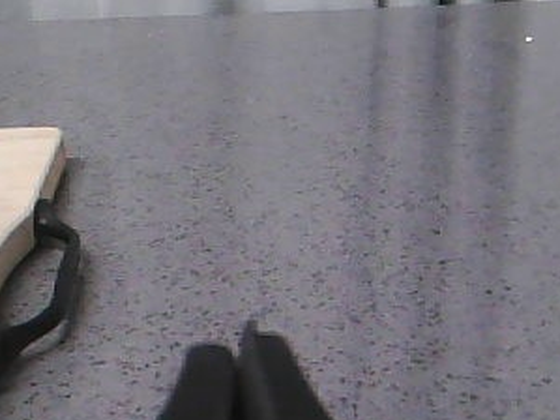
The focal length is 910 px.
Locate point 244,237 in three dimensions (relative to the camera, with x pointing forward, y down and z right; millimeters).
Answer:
(376, 11, -15)

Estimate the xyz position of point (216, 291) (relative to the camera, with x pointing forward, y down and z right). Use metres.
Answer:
(0.335, 0.030, -0.023)

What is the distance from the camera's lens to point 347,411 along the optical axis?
0.272 meters

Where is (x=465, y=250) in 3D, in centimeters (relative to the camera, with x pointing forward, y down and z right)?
(36.3, 1.6, 7.2)

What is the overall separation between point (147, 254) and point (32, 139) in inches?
4.22

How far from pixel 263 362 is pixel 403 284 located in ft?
0.783

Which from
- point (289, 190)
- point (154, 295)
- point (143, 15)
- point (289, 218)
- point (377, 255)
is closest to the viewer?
point (154, 295)

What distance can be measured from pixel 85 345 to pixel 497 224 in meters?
0.177

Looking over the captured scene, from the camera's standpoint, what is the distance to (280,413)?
0.094 metres

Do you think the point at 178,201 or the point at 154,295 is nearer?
the point at 154,295

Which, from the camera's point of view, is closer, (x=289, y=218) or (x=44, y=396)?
(x=44, y=396)

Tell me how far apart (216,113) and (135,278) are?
0.193 metres

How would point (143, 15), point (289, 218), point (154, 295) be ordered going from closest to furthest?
point (154, 295), point (289, 218), point (143, 15)

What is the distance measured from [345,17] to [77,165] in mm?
345

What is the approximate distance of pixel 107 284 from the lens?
1.123 ft

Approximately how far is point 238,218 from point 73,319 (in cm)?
9.6

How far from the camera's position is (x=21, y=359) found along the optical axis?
0.299 m

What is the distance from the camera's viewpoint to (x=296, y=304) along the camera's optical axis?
32.6cm

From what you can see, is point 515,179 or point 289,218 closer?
point 289,218

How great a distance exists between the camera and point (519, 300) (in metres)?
0.327

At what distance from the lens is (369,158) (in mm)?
452

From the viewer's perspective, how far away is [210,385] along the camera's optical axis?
0.327ft

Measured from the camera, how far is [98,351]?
30.2 centimetres
